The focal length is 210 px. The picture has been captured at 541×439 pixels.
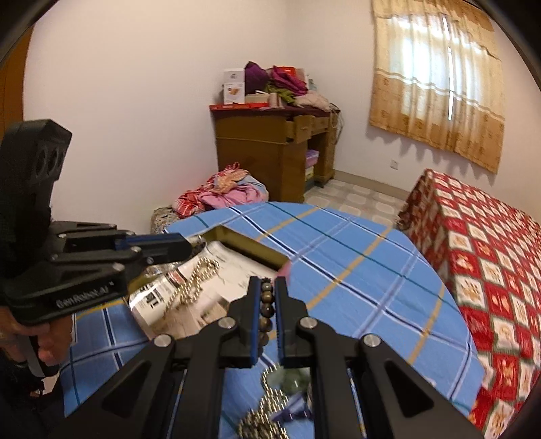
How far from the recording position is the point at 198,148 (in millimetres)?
1298

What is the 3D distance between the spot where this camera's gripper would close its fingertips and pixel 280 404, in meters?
0.139

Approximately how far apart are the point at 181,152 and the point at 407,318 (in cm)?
137.3

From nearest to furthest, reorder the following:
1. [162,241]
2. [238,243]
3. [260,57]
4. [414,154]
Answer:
[162,241]
[238,243]
[260,57]
[414,154]

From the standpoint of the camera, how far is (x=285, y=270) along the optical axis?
257 millimetres

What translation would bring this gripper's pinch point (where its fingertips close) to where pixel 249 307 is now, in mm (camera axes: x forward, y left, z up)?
(-39, 8, 1)

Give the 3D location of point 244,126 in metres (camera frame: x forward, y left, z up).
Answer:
(1.202, 0.127, 0.666)

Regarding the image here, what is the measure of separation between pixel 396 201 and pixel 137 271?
7.365ft

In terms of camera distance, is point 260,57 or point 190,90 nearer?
point 190,90

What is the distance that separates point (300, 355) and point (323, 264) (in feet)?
0.860

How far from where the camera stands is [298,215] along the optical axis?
0.428 meters

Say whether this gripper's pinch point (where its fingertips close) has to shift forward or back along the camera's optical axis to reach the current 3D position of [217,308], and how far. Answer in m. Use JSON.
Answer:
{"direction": "forward", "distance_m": 0.126}

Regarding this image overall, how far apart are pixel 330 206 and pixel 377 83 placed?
4.313 feet

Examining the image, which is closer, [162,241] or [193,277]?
[162,241]

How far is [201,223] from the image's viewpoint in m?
0.406

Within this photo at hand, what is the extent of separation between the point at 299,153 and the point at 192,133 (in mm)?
721

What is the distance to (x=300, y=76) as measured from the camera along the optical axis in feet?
4.880

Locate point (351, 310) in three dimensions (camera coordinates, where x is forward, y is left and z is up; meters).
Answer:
(0.244, -0.116, -0.106)

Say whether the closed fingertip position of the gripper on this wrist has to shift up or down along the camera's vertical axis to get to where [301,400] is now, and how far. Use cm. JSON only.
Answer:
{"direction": "down", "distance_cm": 13.6}

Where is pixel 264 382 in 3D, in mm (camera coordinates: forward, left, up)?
(172, -1, -157)

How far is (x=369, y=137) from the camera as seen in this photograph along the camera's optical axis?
175.9 cm

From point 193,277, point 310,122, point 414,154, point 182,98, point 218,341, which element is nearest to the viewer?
point 218,341

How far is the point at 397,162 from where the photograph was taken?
170.5 cm

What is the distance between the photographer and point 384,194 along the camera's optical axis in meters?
1.937

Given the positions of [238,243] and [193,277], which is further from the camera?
[238,243]

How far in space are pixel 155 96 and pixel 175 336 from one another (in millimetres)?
1216

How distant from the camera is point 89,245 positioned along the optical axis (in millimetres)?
120
